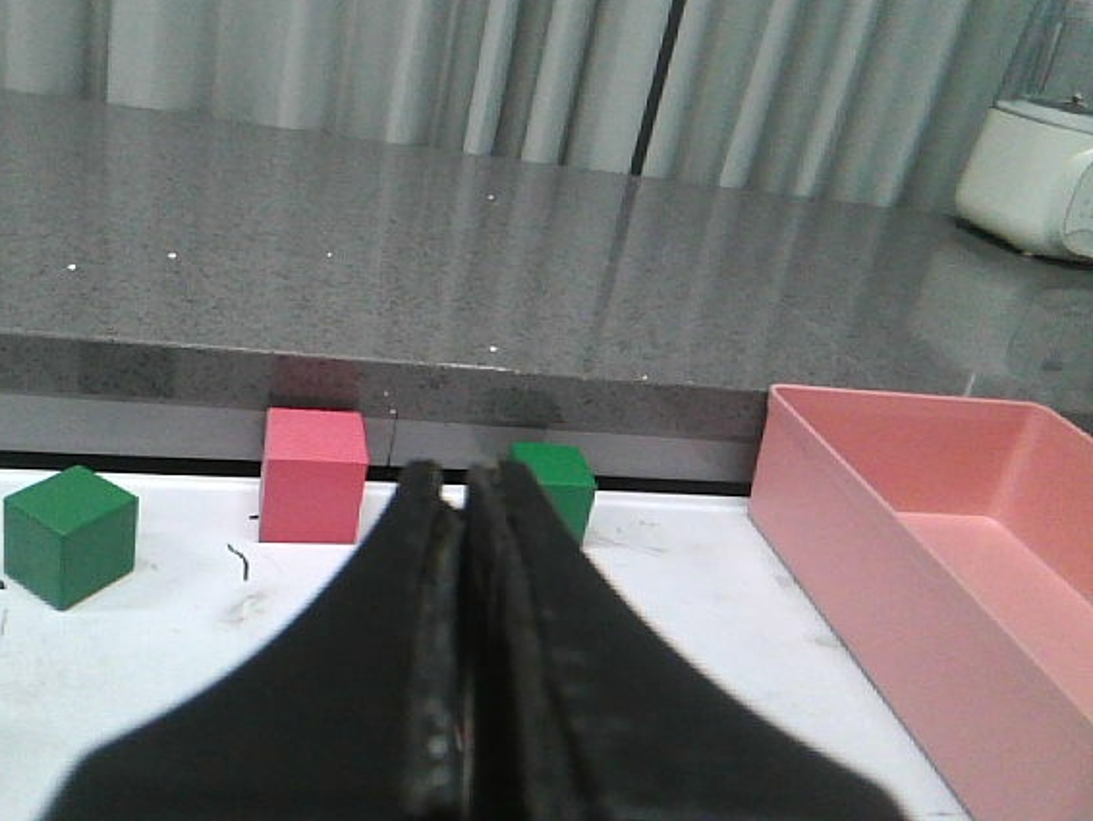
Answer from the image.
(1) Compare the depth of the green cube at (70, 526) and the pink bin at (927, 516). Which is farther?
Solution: Between the pink bin at (927, 516) and the green cube at (70, 526), the one that lies farther from the camera is the pink bin.
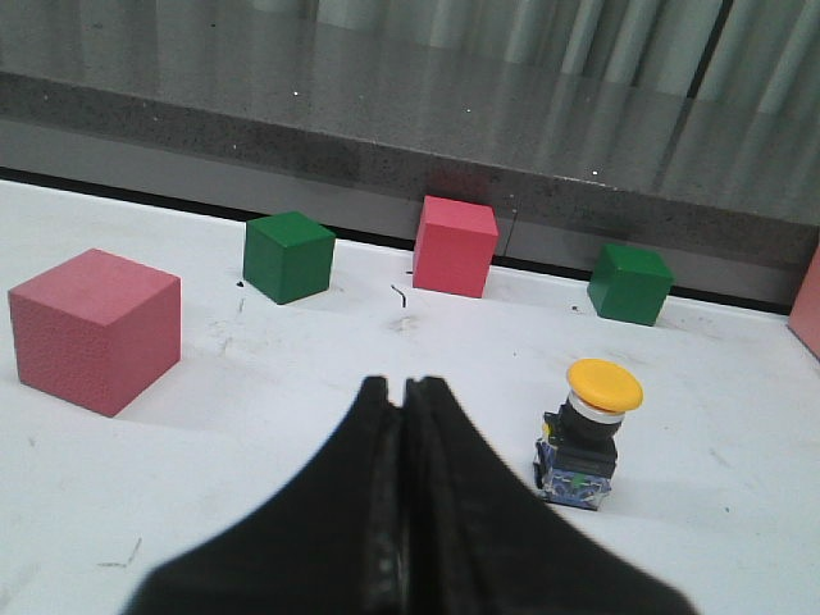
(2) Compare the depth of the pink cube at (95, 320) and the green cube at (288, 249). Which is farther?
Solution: Between the green cube at (288, 249) and the pink cube at (95, 320), the one that lies farther from the camera is the green cube.
